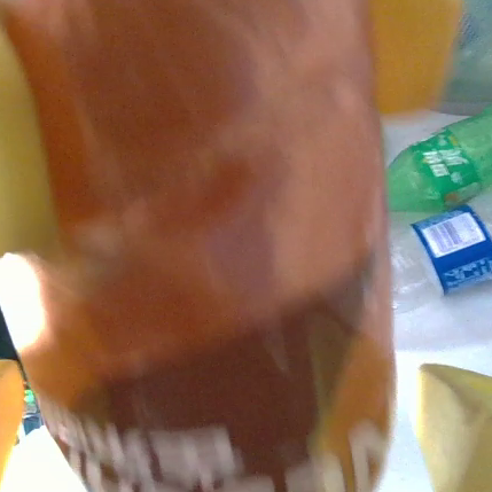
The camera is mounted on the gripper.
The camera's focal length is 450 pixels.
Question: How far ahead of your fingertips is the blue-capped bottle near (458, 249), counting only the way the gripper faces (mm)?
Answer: 198

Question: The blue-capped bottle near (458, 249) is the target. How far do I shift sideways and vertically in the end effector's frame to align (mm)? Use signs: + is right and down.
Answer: (164, 81)

